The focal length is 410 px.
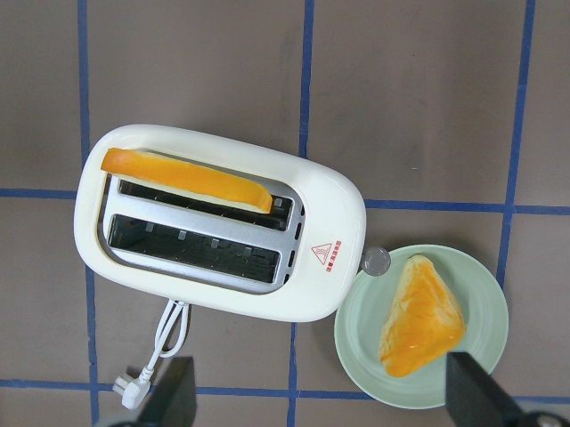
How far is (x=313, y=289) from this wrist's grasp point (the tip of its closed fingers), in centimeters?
15.6

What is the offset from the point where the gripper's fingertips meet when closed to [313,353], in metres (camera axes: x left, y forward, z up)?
(-0.021, 0.342, -0.112)

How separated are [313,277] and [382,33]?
28.9 cm

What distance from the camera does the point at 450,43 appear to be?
17.63 inches

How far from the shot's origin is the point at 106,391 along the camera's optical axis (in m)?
0.51

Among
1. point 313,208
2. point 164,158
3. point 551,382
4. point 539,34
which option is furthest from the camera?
point 551,382

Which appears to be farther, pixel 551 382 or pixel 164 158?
pixel 551 382

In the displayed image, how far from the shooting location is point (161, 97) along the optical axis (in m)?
0.46

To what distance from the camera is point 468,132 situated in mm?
462

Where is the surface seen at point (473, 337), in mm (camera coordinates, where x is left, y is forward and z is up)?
(-221, 491, -147)

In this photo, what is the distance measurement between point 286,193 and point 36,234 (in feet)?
1.12

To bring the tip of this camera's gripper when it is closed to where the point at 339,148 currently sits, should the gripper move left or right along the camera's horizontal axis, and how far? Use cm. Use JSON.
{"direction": "right", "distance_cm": 4.8}

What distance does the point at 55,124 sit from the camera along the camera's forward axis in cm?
46.2

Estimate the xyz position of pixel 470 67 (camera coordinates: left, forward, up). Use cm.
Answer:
(-20.1, 45.2, 16.0)

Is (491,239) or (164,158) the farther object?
(491,239)

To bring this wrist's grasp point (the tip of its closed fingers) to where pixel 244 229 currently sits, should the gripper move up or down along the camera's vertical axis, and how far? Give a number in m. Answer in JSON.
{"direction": "up", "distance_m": 0.045}

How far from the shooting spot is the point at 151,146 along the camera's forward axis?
0.31 meters

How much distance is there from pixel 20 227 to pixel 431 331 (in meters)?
0.48

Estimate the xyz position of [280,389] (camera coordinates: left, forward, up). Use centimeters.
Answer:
(0.8, 50.9, -21.6)

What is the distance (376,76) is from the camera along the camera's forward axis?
0.45 m

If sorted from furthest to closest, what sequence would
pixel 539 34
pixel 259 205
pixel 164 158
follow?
pixel 539 34
pixel 259 205
pixel 164 158

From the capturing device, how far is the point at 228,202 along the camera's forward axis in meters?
0.25

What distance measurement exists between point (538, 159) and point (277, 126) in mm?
297

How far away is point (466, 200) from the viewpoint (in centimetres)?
47.4

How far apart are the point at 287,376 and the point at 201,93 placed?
13.72 inches

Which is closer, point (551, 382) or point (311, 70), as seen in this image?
point (311, 70)

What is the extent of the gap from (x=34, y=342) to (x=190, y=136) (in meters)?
0.37
